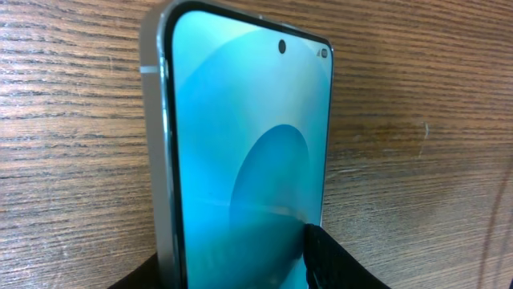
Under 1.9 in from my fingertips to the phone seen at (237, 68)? no
